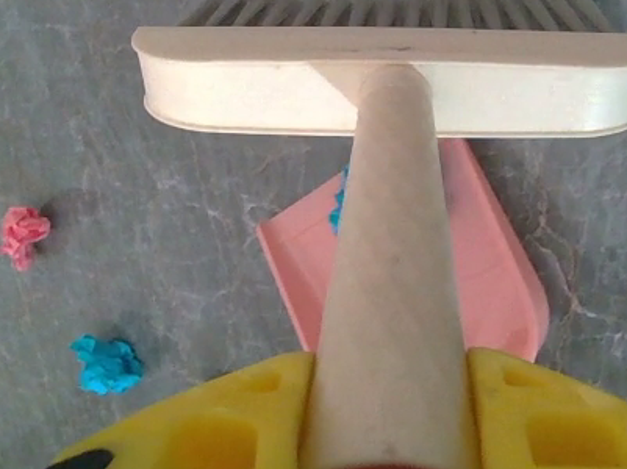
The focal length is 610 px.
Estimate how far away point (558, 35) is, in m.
0.178
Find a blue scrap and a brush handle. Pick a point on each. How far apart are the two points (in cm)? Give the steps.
Blue scrap: pixel (111, 365), depth ~ 44.1 cm
Brush handle: pixel (390, 404), depth ~ 7.3 cm
Offset in the image plane ~ 24.0 cm
Depth offset = 44.1 - 7.3 = 36.8 cm
Total distance = sqrt(offset in the image plane**2 + depth offset**2) = sqrt(24.0**2 + 36.8**2) = 43.9 cm
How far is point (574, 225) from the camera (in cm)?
26.7
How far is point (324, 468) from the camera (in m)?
0.069
